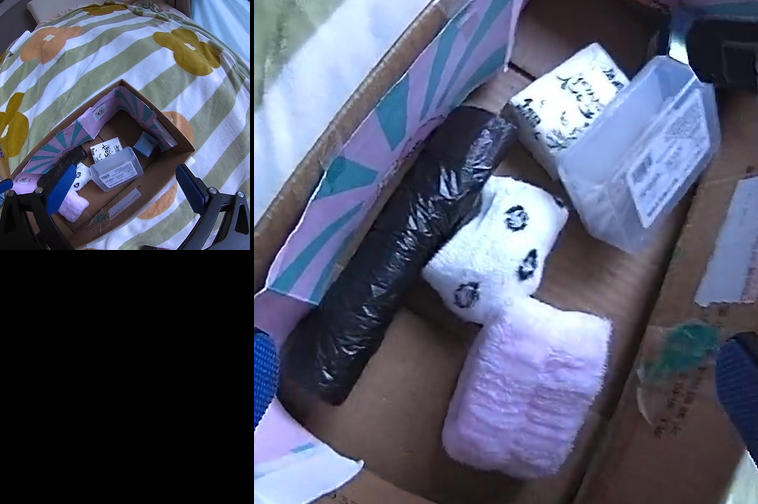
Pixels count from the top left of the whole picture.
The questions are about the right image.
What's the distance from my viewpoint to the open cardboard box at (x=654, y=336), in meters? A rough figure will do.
Depth: 0.23 m.

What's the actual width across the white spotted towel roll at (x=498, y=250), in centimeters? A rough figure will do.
Close to 4 cm.

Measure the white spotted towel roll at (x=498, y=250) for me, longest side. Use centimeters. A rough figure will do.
7 cm or so.

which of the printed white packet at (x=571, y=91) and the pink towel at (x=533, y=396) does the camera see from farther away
The printed white packet is further away.

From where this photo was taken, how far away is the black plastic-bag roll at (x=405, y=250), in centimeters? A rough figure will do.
That's 22 cm.

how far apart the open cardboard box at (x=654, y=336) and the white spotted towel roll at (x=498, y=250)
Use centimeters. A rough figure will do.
Close to 9 cm.

